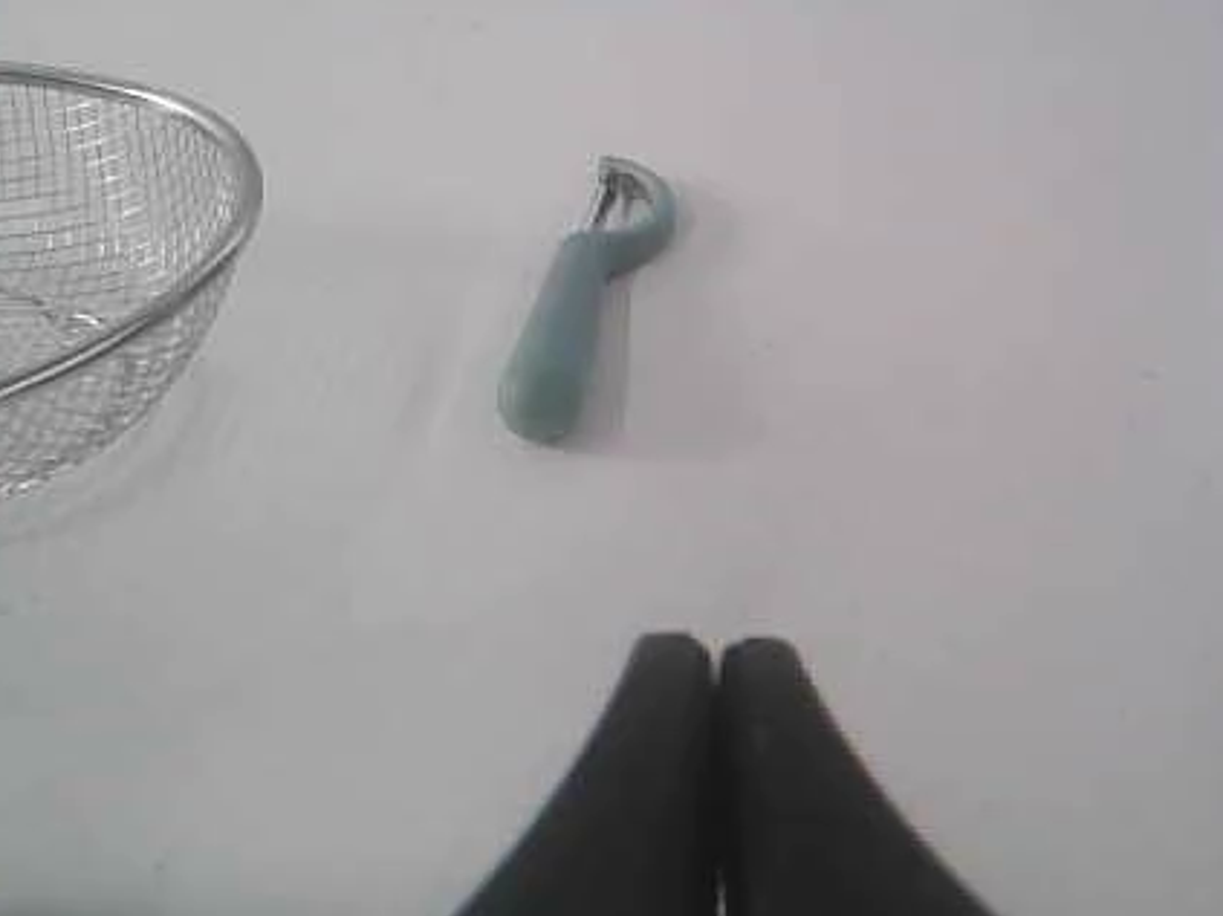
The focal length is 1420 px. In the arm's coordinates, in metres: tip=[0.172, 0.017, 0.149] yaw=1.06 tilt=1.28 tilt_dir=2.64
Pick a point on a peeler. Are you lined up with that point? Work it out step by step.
Peeler: pixel (562, 330)
Spot straight below the gripper: below the picture
Error right in the picture ≈ -0.044 m
Error up in the picture ≈ 0.278 m
Picture right, in the arm's axes = (cos(yaw), sin(yaw)) = (cos(1.06), sin(1.06)) = (0.489, 0.872)
Picture up, in the arm's axes = (-sin(yaw), cos(yaw)) = (-0.872, 0.489)
Move = error right * picture right + error up * picture up = -0.044 * (0.489, 0.872) + 0.278 * (-0.872, 0.489) = (-0.264, 0.098) m
Target = tip + move = (0.172, 0.017) + (-0.264, 0.098) = (-0.092, 0.115) m
Length of the move = sqrt((-0.264)^2 + 0.098^2) = 0.282 m
Lined up (within 0.02 m)? 0.282 >= 0.02, so no
